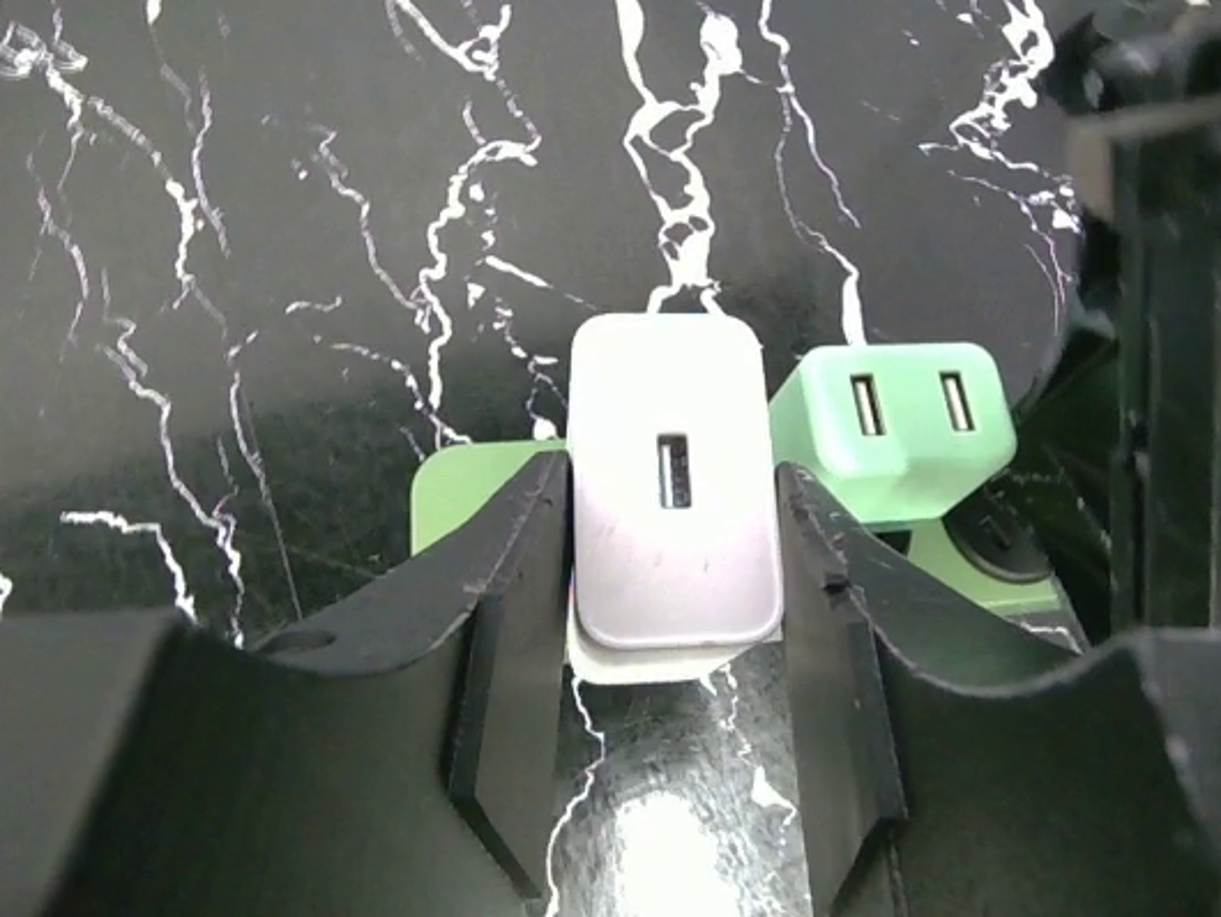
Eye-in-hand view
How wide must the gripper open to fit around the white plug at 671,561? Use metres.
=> I'd say 0.030 meters.
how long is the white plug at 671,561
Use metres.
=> I make the white plug at 671,561 about 0.053 meters.
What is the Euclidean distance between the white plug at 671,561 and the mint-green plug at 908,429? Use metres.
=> Straight line: 0.057 meters.
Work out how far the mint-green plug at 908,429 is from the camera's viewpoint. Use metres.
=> The camera is 0.164 meters from the mint-green plug at 908,429.
